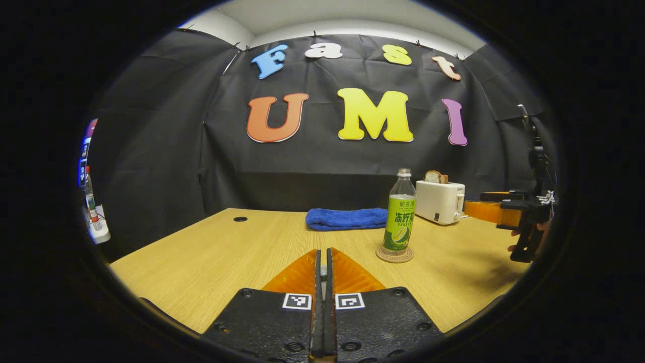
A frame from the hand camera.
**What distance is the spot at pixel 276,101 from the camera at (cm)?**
68 centimetres.

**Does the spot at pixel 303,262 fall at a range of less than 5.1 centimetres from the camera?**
No.

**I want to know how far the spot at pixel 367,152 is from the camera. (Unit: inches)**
25 inches.

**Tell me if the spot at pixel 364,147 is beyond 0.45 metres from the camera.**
Yes.

